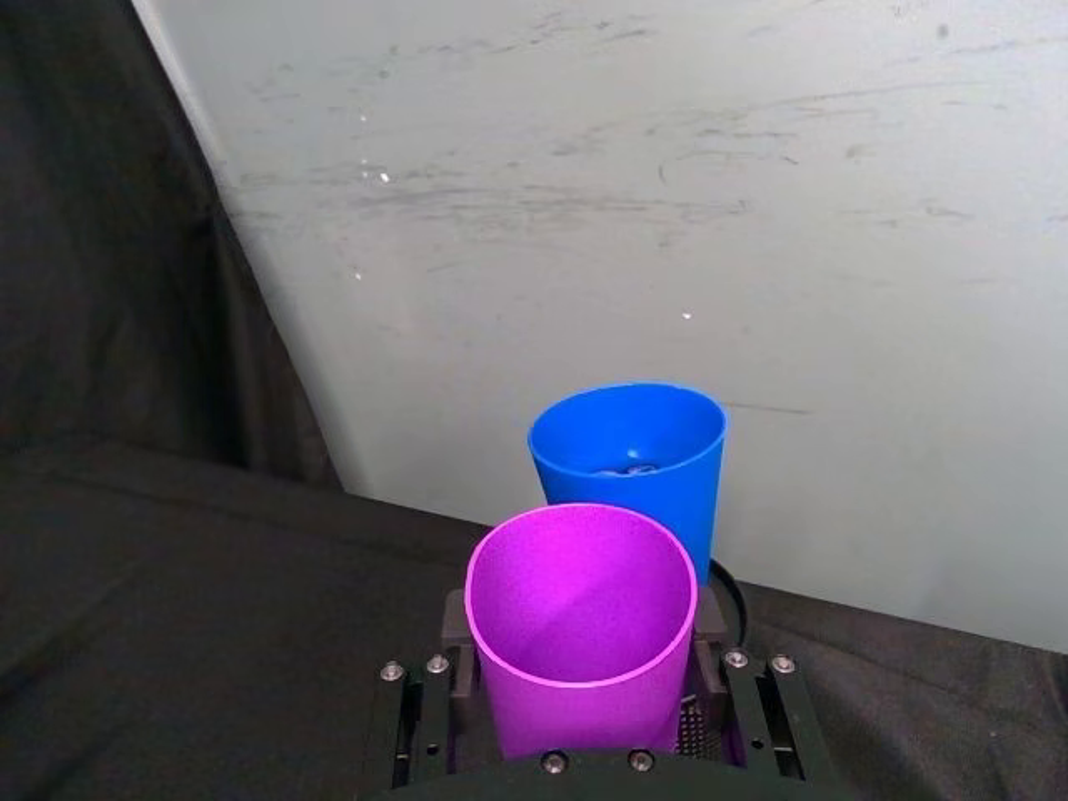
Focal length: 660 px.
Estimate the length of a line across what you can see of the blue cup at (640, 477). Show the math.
Real size ≈ 5.8 cm
Endpoints: (536, 465), (717, 487)
Size in the image = √((717 - 536)² + (487 - 465)²) = 182 px
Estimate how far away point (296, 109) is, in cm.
70.4
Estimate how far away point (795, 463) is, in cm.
62.6
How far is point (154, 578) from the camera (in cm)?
46.9
